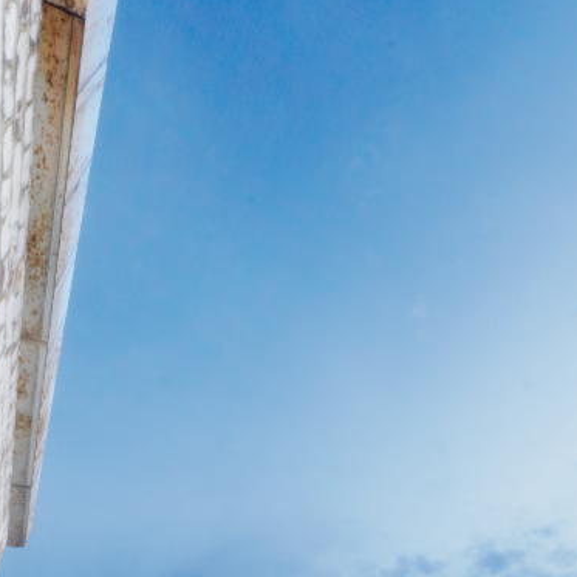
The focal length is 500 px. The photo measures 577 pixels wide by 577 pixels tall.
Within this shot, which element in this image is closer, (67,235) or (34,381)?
(67,235)

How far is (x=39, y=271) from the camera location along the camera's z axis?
5.60 meters

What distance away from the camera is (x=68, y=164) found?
4.95 meters

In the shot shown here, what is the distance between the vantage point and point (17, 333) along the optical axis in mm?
5942

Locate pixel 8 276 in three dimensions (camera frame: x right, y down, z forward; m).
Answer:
(-2.63, -0.03, 5.03)

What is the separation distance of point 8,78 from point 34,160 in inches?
44.1

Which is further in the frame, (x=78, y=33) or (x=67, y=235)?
(x=67, y=235)

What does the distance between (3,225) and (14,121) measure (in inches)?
33.8

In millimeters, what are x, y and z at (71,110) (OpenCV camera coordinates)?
(-1807, -1425, 4687)

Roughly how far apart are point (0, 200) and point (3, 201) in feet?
0.28

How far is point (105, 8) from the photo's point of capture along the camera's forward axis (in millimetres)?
4935

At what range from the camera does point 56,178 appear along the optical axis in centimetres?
503

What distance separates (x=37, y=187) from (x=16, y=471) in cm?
497

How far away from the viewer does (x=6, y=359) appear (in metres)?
5.72

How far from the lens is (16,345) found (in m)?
6.01

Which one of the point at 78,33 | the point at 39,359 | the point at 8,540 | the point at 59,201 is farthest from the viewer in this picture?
the point at 8,540

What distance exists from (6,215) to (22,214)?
1.55 feet

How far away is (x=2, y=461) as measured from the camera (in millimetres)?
6792

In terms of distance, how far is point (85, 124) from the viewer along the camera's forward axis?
527cm

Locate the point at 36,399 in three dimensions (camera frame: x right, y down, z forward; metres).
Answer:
(-3.35, 1.58, 6.76)

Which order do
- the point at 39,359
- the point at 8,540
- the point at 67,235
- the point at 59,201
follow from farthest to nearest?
the point at 8,540, the point at 39,359, the point at 67,235, the point at 59,201

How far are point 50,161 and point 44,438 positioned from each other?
16.4ft
